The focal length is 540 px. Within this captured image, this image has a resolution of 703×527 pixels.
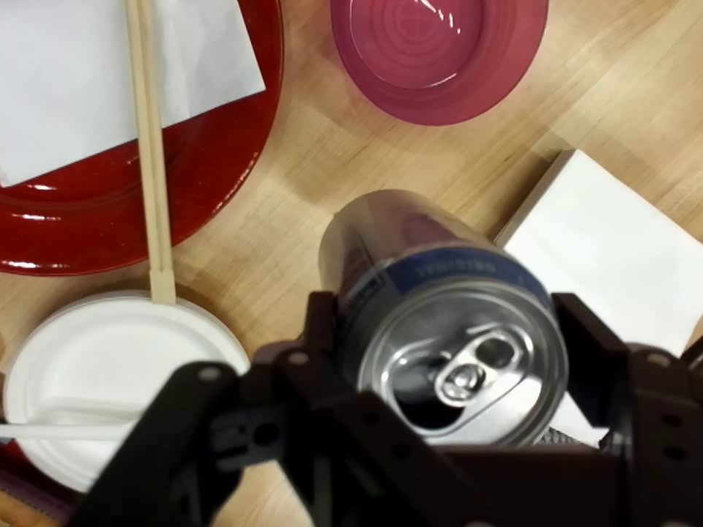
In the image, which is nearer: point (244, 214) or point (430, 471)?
point (430, 471)

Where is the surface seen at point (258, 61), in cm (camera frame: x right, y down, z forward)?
(-5.1, -11.0, 29.2)

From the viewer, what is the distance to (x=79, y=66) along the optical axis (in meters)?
0.29

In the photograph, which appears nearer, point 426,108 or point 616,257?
point 426,108

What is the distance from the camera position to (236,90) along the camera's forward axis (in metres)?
0.29

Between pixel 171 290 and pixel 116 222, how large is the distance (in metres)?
0.05

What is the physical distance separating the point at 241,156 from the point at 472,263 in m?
0.20

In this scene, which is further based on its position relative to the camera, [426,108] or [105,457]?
[105,457]

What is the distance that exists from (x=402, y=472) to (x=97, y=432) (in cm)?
32.8

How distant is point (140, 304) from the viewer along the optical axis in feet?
1.06

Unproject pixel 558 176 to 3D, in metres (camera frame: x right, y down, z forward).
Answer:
(0.129, -0.055, 0.336)

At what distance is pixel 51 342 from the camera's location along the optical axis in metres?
0.32

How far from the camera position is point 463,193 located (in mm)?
364

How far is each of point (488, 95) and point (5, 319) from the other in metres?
0.32

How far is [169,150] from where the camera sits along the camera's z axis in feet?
1.03

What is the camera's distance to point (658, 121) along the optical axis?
374mm

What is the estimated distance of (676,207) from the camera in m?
0.40
